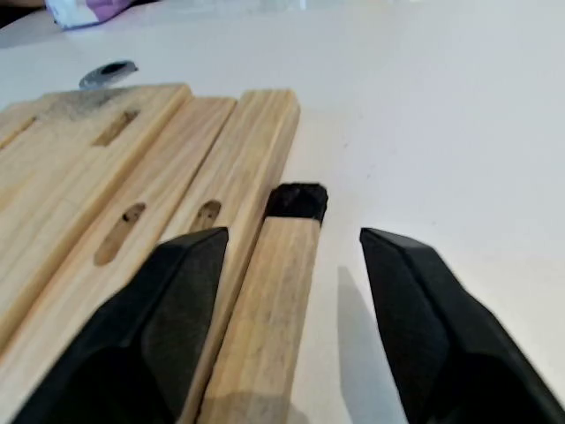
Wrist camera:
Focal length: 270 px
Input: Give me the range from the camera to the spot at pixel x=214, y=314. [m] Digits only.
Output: 0.088
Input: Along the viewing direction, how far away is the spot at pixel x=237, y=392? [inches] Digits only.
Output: 3.1
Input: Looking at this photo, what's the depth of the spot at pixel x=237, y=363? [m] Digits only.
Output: 0.084
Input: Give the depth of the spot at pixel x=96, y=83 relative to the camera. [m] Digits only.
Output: 0.250
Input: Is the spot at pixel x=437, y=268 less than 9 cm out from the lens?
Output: yes
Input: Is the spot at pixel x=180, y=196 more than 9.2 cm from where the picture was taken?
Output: yes
